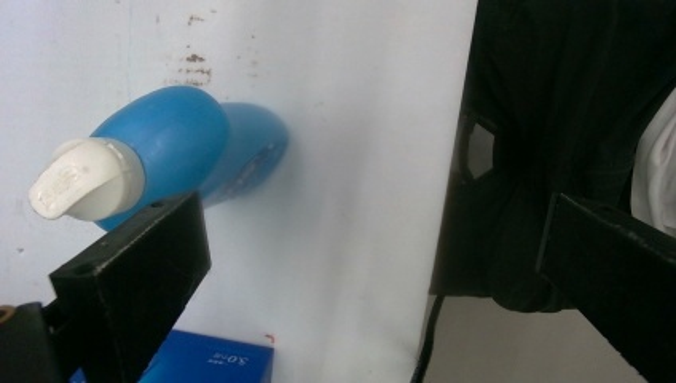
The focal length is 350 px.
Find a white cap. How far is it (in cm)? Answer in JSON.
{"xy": [88, 187], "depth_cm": 13.1}
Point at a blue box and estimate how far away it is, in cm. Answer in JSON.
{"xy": [195, 358], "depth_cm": 31.5}
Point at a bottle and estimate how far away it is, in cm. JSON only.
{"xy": [182, 142], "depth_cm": 15.9}
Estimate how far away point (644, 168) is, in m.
0.349
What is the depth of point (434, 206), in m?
0.316
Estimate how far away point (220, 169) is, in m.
0.185
